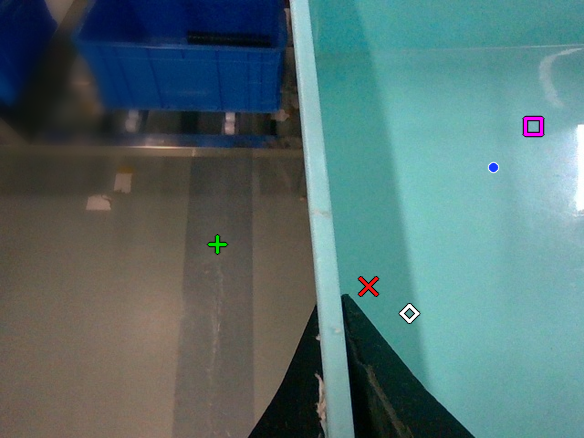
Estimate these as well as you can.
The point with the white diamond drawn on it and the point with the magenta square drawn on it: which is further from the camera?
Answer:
the point with the magenta square drawn on it
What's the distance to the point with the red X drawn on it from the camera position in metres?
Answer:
roughly 0.157 m
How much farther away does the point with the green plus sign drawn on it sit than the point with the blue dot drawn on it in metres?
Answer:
roughly 0.831 m
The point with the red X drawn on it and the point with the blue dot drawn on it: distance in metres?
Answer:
roughly 0.085 m
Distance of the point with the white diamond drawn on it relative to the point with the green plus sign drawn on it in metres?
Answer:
roughly 0.892 m
